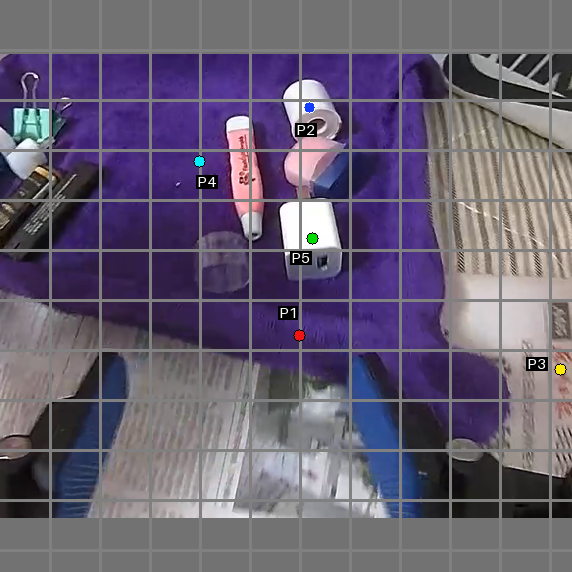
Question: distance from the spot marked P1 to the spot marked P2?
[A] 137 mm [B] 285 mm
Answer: [A] 137 mm

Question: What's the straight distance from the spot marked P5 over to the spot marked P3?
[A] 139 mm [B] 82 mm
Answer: [A] 139 mm

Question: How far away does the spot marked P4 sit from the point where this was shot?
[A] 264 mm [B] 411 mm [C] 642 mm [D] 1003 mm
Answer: [A] 264 mm

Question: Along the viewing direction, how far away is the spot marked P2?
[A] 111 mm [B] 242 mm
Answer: [B] 242 mm

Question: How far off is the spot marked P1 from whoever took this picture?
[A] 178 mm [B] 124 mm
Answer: [A] 178 mm

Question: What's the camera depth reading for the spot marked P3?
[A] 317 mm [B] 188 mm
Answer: [B] 188 mm

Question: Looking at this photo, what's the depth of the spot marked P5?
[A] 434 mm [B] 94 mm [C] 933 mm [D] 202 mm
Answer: [D] 202 mm

